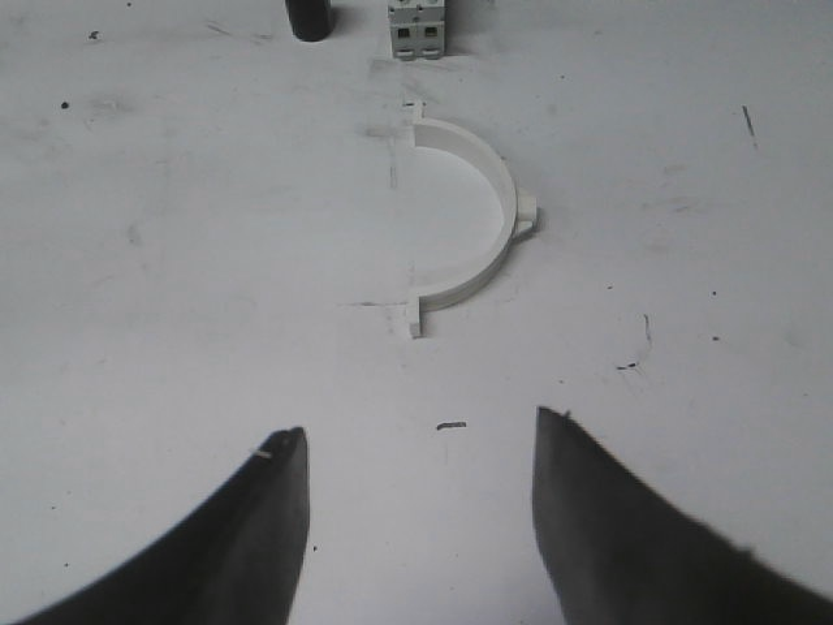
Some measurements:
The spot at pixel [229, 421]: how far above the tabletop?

About 0.0 inches

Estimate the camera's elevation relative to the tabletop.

About 12.8 inches

